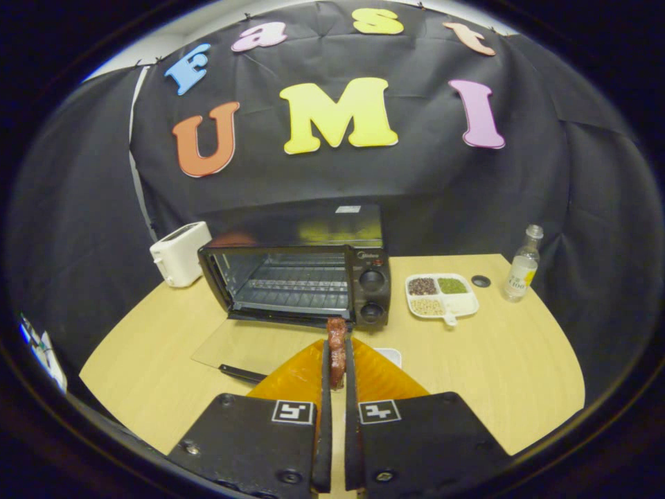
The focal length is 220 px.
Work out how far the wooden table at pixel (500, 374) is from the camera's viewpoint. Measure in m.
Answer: 0.217 metres.
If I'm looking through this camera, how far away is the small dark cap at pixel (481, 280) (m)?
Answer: 0.451 metres.
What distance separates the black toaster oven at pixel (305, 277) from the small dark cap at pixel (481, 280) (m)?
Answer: 0.428 metres.
